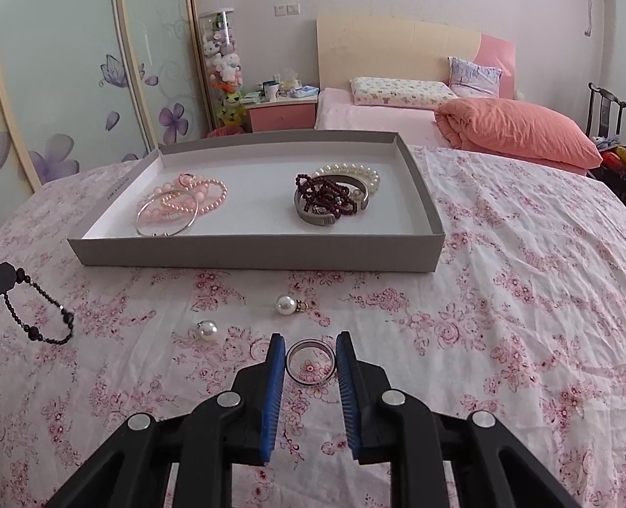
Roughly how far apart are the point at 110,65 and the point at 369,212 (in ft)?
4.95

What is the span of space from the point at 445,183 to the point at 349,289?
18.9 cm

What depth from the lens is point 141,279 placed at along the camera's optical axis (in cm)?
21.5

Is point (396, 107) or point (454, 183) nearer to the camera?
point (454, 183)

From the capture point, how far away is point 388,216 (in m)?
0.25

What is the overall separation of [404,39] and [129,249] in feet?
7.04

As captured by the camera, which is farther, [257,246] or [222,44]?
[222,44]

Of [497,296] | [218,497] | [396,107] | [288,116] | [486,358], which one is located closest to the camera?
[218,497]

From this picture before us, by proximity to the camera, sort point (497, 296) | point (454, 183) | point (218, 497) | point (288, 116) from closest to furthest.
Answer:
1. point (218, 497)
2. point (497, 296)
3. point (454, 183)
4. point (288, 116)

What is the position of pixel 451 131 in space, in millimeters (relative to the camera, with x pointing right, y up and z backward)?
(623, 556, -1160)

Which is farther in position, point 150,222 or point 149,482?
point 150,222

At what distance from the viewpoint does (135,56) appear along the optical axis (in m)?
1.07

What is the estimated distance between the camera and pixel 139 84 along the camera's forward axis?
116.9cm

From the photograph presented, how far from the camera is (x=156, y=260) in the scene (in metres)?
0.21

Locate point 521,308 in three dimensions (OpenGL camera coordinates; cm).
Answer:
(14.8, -3.7, -17.2)

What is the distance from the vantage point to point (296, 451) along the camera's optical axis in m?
0.12

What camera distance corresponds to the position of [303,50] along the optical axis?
68.75 inches

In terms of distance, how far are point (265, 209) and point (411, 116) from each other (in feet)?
4.68

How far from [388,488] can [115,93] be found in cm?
163.7

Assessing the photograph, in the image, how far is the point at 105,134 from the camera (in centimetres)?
104.5

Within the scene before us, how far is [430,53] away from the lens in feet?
5.26

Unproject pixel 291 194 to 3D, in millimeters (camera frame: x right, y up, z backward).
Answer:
(-21, 58, -288)

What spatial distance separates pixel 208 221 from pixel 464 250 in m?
0.23
